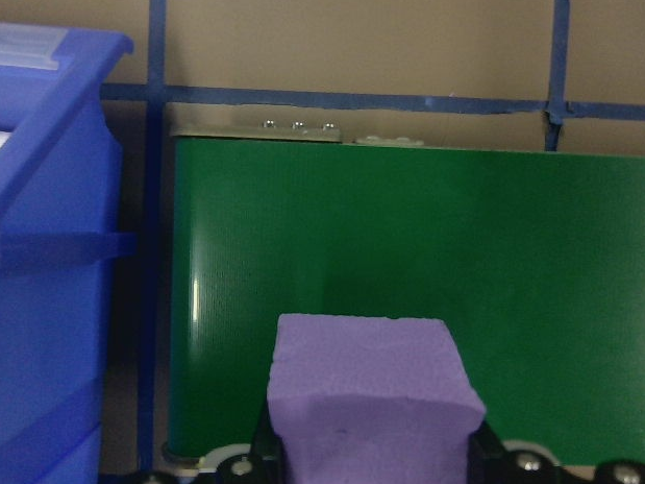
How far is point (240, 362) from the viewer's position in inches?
9.03

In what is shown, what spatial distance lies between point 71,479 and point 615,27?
0.396 metres

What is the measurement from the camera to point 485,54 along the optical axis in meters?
0.291

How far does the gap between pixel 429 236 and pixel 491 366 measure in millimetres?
69

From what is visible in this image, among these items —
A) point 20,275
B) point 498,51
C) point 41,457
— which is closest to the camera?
point 20,275

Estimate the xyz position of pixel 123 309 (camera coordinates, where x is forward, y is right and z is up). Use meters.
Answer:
(0.294, -0.121, -0.041)

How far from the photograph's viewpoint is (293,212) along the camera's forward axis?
9.02 inches

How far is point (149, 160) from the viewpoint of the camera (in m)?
0.291

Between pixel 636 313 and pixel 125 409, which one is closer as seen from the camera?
pixel 636 313

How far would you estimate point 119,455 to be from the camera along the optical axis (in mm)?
296

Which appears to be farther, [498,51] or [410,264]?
[498,51]

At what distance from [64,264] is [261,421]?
5.65 inches

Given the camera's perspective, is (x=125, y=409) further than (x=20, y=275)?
Yes

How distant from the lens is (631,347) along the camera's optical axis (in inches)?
9.03

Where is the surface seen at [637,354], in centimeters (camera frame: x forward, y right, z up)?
(22.9, 15.1, -5.4)

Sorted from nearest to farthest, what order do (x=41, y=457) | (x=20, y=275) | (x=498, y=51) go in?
(x=20, y=275), (x=41, y=457), (x=498, y=51)

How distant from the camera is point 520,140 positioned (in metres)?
0.291

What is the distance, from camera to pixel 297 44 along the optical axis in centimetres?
29.1

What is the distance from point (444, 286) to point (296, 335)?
0.095 m

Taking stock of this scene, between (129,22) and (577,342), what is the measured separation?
0.304 m

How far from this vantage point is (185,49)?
29.1 cm

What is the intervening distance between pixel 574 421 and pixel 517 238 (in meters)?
0.093

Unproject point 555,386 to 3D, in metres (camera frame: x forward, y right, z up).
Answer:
(0.229, 0.112, -0.069)
